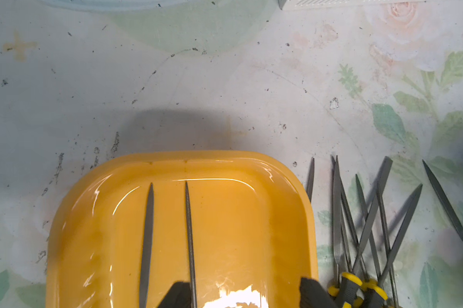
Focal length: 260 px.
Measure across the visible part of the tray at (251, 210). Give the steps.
True size ≈ 16.4 cm
Edge pixels: (48, 251), (315, 251)
Size in pixels = 315 - 48 = 267 px
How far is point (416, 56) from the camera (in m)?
0.298
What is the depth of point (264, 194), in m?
0.238
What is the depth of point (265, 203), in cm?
23.9
